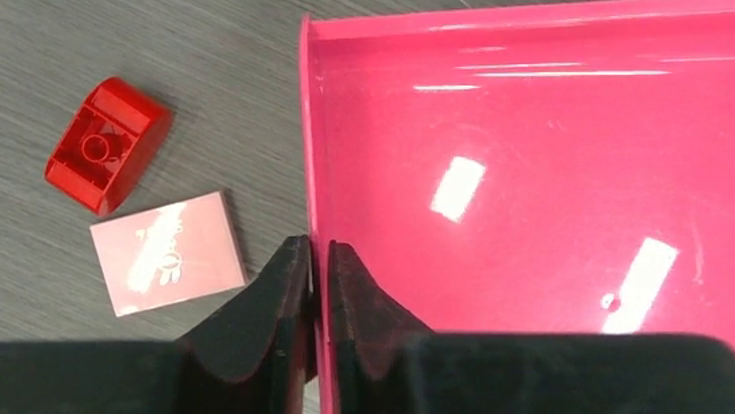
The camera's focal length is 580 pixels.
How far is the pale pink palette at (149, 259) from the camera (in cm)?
31.6
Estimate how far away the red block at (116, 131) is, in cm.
27.6
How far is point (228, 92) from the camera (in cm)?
30.6
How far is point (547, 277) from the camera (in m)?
0.188
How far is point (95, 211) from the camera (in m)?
0.277
